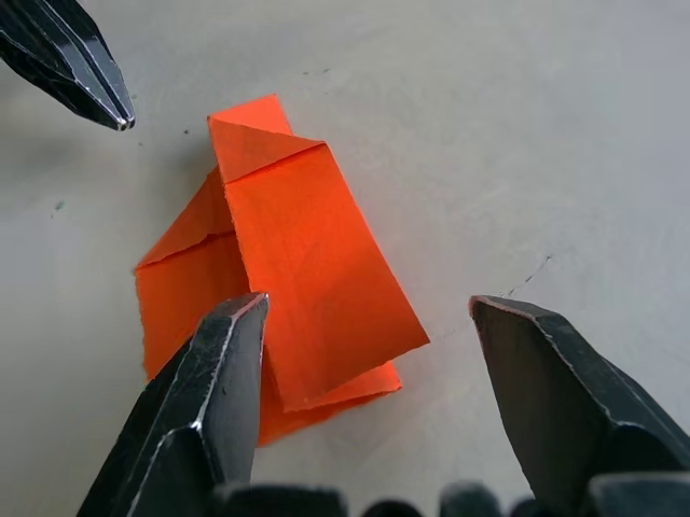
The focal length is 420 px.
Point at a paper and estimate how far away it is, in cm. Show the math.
Position in the image: (274, 225)
Edges: (145, 335), (365, 221)
Span in the image = √((365 - 145)² + (335 - 221)²) = 248 px
Actual span ≈ 8.5 cm
Depth = focal length · actual span / span in the image = 420 · 8.5 / 248 = 14.4 cm
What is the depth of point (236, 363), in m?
0.074
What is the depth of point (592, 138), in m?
0.163
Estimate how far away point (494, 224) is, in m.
0.148
